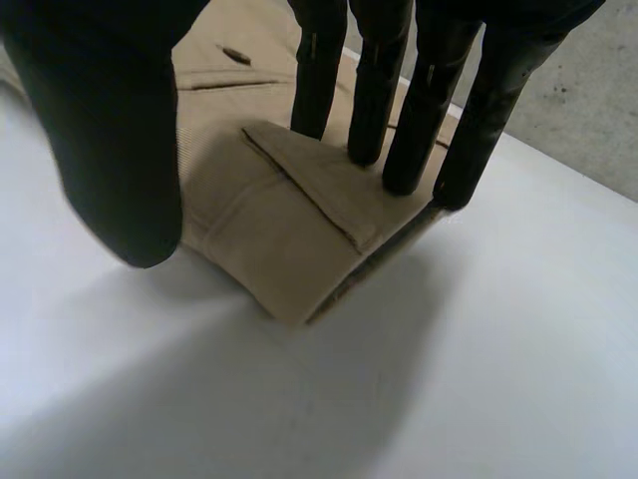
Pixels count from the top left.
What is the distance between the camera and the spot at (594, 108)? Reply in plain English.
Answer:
The photo places the spot at (594, 108) at a depth of 48.6 cm.
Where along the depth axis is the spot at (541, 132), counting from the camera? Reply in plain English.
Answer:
The spot at (541, 132) has a depth from the camera of 52.7 cm.
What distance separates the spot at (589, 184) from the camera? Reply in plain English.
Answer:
Along the camera's viewing axis, the spot at (589, 184) is 47.6 cm out.
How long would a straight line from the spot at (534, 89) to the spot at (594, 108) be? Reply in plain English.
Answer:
The segment joining the spot at (534, 89) and the spot at (594, 108) has a length of 7.4 cm.
